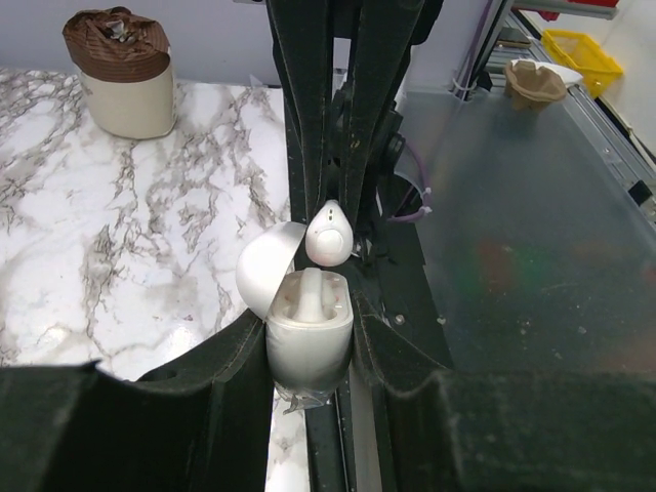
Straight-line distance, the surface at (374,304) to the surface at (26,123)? 508 mm
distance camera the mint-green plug I don't see any mint-green plug in this image.
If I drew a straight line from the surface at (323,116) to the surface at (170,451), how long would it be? 97 mm
